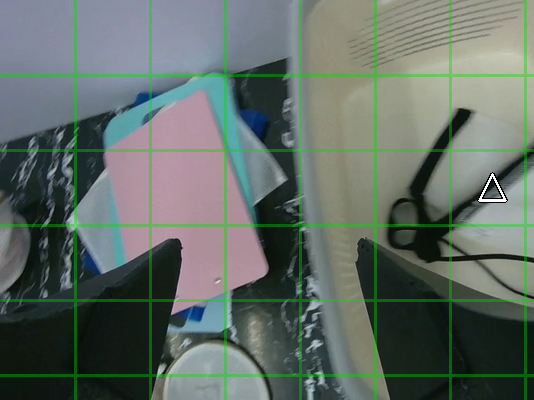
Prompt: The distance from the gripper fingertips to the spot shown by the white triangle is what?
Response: Approximately 31.9 cm.

